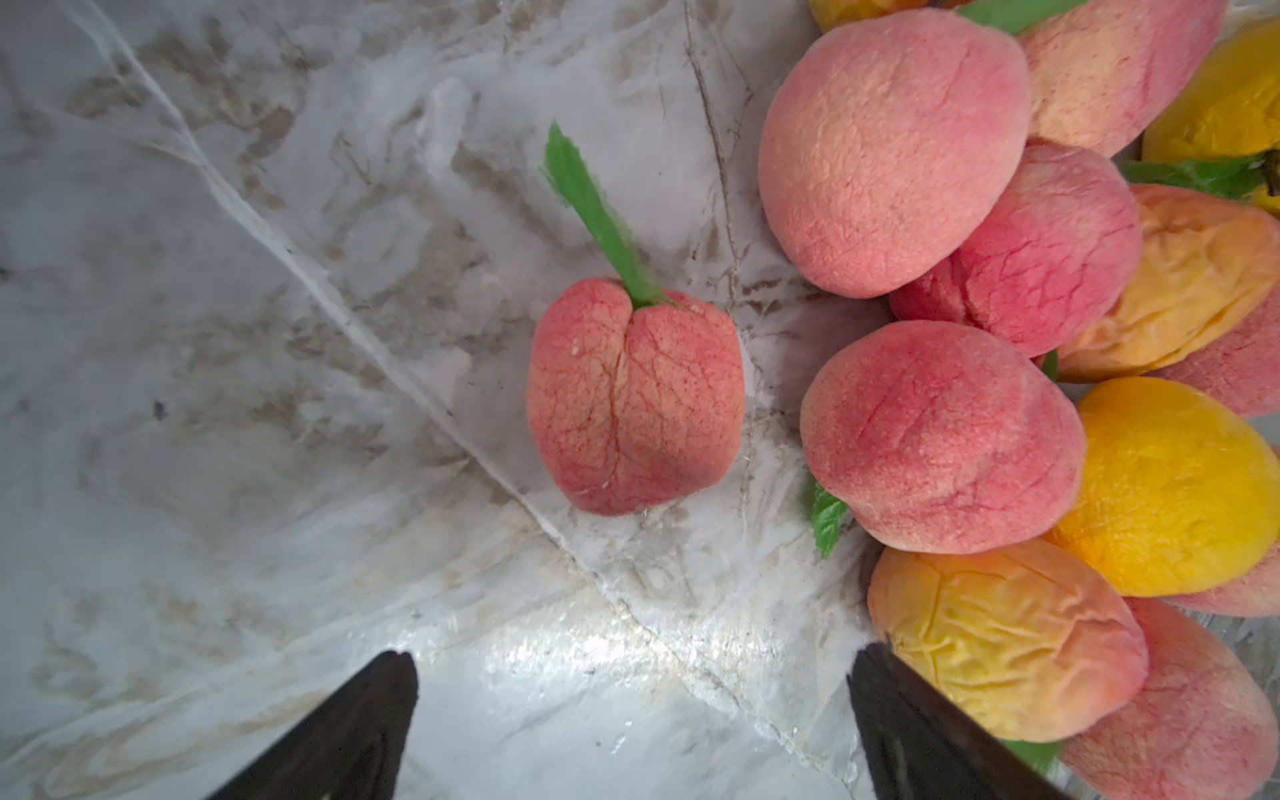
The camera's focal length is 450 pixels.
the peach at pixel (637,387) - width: 5.7 centimeters
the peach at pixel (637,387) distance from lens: 10.7 centimeters
